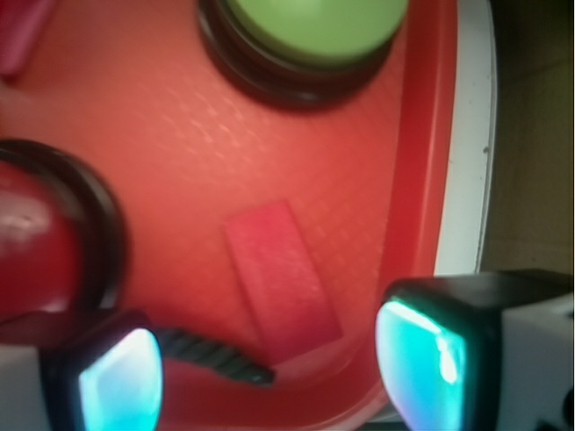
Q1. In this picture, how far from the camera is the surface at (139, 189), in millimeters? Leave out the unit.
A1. 118

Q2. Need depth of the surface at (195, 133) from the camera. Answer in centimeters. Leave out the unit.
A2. 12.1

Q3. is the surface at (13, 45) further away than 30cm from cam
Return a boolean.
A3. false

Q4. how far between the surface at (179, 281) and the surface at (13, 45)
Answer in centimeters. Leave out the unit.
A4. 11.7

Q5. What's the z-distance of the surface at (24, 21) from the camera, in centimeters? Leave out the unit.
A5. 10.4

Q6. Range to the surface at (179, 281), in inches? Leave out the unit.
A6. 4.8

